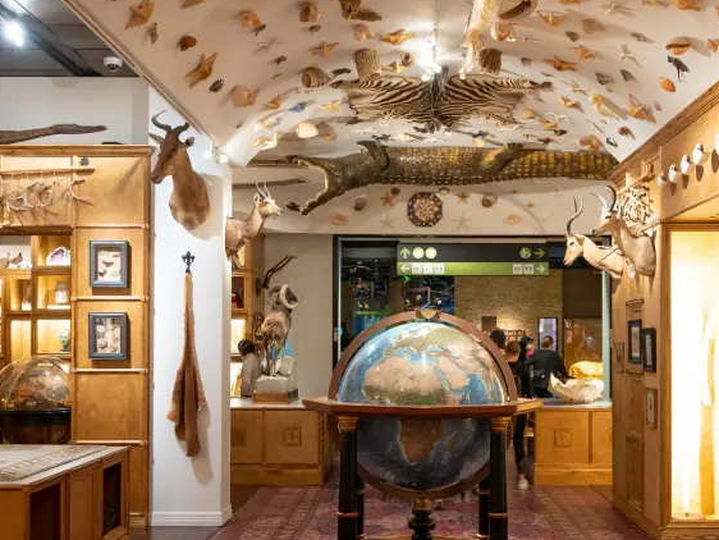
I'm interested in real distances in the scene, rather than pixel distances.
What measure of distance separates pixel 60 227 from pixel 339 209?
5734mm

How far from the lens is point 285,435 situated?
1108 cm

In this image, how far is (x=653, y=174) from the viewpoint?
8.49 meters

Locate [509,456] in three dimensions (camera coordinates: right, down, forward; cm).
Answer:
(225, 279, 1317)

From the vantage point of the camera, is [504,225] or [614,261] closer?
[614,261]

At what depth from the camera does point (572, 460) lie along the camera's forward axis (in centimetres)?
1097

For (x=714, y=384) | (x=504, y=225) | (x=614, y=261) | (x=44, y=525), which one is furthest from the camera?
(x=504, y=225)

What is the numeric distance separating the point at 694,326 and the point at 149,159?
5.50 m

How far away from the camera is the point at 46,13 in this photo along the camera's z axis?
8.55 metres

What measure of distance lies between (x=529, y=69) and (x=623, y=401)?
3.59m

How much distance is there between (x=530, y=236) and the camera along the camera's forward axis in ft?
45.9

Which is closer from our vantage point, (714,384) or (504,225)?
(714,384)

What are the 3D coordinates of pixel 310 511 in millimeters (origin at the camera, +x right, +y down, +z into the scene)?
(-523, 2568, 9414)

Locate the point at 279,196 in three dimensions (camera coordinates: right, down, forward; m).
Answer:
(-1.23, -1.13, 14.18)

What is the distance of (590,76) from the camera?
28.2ft

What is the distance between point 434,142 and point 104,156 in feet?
18.0

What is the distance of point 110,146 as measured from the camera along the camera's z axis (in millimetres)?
9168

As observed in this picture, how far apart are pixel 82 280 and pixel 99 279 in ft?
0.53

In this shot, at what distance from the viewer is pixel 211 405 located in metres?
9.03

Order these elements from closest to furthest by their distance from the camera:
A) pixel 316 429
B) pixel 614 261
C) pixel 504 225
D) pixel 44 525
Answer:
pixel 44 525 → pixel 614 261 → pixel 316 429 → pixel 504 225

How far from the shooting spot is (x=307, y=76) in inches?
352

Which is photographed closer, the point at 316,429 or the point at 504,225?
the point at 316,429

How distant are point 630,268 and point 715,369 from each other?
5.19 feet
